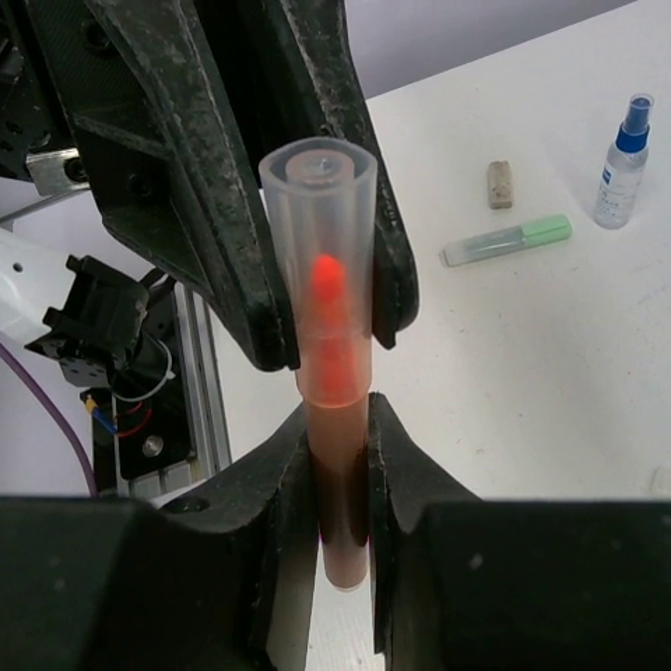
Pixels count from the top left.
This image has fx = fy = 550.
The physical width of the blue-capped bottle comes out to 3.1 cm.
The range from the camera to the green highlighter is 51.2 cm.
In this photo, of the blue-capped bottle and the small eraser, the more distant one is the small eraser.
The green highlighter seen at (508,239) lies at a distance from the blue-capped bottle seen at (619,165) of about 11.2 cm.
